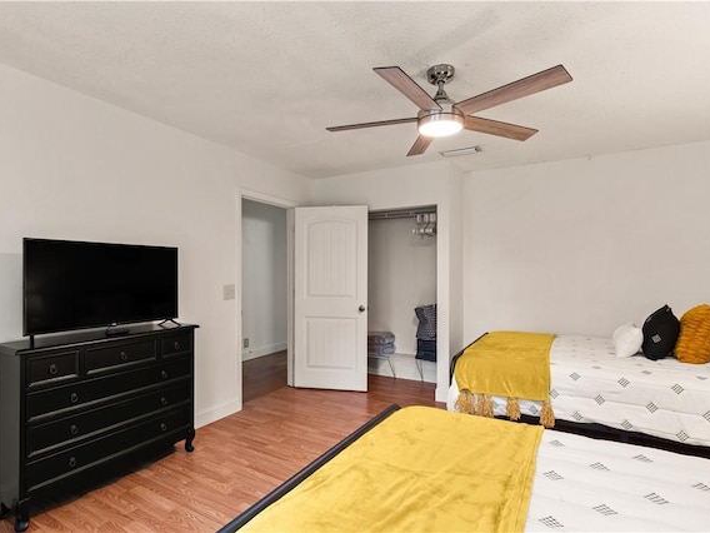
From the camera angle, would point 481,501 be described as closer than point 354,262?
Yes

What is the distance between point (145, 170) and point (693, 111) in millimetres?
4172

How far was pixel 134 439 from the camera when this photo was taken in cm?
265

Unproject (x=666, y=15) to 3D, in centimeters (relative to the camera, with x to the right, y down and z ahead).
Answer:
(143, -115, 186)

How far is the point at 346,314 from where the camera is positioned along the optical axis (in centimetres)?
464

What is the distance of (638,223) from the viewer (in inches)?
158

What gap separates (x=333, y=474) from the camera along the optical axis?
1.43 m

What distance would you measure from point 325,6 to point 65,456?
2741mm

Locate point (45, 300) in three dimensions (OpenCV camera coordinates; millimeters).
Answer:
(-1785, 198, 2338)

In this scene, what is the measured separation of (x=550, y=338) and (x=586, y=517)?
300 cm

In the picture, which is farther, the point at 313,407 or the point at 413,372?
the point at 413,372

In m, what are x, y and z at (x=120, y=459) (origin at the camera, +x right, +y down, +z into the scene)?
(-1.48, 1.22, 2.56)

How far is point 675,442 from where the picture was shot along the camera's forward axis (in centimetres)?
259

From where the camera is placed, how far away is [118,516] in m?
2.27

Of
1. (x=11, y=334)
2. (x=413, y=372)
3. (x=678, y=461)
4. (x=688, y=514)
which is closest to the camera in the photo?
(x=688, y=514)

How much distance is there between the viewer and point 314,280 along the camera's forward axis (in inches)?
187

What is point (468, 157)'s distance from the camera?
4.23 metres

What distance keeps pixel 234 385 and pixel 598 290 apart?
3.79 meters

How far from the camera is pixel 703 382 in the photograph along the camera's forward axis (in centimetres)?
258

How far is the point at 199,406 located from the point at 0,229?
6.50 ft

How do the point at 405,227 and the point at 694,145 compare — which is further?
the point at 405,227

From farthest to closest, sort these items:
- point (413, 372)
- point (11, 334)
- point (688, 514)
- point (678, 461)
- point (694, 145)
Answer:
1. point (413, 372)
2. point (694, 145)
3. point (11, 334)
4. point (678, 461)
5. point (688, 514)

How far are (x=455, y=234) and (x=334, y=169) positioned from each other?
1567 millimetres
